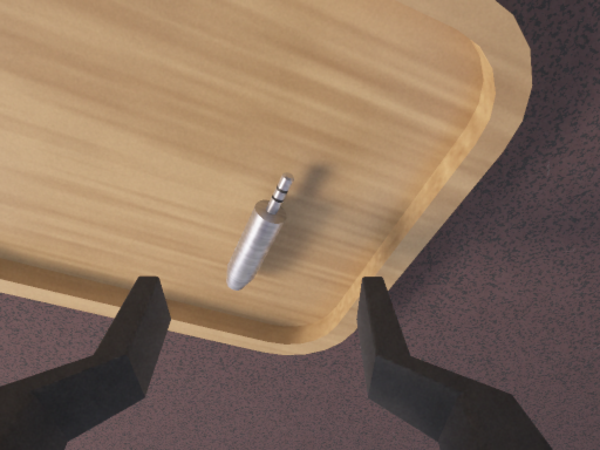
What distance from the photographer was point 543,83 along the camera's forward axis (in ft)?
0.327

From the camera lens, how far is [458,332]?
0.169m

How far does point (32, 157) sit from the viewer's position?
4.45 inches

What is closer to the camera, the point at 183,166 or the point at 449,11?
the point at 449,11

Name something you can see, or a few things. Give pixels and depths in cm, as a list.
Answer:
- tray (213, 135): 10.7 cm
- plug (258, 236): 11.8 cm

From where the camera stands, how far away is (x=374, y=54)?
93 mm

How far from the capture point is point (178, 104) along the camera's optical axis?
0.102m

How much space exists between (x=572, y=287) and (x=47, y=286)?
0.627 ft

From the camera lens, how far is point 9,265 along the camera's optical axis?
0.140m

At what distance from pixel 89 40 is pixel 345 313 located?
0.112 metres

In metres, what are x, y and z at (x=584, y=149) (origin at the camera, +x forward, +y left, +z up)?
(0.111, -0.080, 0.021)

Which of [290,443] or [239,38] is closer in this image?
[239,38]

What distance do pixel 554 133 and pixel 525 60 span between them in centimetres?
3.3

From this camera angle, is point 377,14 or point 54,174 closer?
point 377,14

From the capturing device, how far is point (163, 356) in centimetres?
18.6

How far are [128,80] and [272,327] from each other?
0.345 ft

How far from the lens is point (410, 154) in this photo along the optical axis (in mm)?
110

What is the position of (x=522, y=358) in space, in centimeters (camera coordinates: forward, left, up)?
(18.1, -10.1, -6.1)
